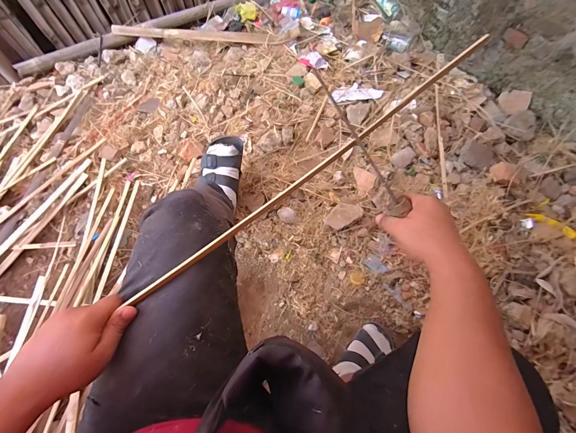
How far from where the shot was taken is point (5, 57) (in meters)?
1.025

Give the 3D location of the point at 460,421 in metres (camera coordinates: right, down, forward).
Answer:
(0.159, 0.189, 0.274)

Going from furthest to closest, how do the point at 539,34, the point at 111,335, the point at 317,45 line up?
the point at 317,45
the point at 539,34
the point at 111,335

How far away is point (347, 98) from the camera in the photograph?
1.036 m

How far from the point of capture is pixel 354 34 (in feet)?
3.921

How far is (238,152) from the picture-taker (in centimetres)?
81.5

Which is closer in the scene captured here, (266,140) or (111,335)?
(111,335)

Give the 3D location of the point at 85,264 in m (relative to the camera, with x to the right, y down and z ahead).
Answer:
(-0.563, 0.134, 0.825)

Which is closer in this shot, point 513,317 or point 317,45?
point 513,317

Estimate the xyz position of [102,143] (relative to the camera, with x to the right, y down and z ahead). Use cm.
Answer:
(-62.5, -24.6, 99.7)

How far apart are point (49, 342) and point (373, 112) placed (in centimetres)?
99.7

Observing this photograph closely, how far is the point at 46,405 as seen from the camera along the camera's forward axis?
11.98 inches

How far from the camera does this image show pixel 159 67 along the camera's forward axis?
1.154 meters

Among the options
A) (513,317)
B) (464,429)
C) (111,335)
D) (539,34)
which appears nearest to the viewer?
(464,429)

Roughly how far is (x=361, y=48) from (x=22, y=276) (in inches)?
52.85

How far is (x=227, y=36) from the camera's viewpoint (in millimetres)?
1175

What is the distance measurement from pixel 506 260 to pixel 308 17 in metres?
1.150

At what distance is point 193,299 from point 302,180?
0.212 metres

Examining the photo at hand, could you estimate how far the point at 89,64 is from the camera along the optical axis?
110.1 cm

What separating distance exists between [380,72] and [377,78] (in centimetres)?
2.8

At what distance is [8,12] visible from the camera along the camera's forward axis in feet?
3.175

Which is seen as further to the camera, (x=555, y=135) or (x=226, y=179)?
(x=555, y=135)

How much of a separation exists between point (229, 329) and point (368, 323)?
467mm
